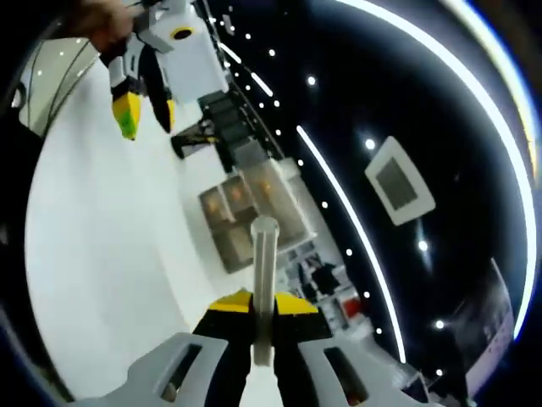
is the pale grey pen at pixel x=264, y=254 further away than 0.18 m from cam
No.
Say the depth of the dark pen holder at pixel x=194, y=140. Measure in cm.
About 44.1 cm.
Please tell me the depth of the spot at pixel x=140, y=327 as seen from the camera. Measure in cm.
About 10.5 cm.
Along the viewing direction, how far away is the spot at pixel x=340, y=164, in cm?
About 352.3 cm.
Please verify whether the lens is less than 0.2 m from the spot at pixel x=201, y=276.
No.
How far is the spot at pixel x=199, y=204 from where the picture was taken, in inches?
About 17.5 in.
